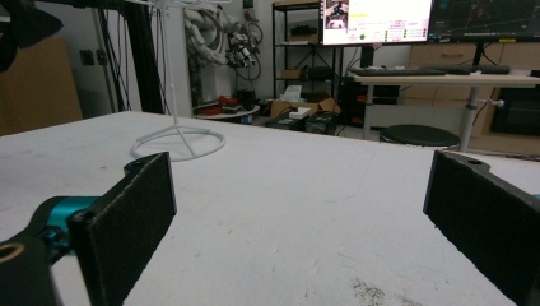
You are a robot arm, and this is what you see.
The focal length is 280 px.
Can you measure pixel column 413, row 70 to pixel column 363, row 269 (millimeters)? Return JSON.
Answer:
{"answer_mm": 1521}
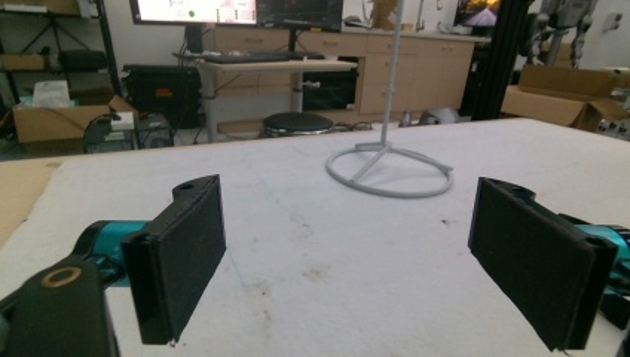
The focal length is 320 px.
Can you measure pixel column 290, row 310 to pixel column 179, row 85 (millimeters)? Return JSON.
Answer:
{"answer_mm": 2670}
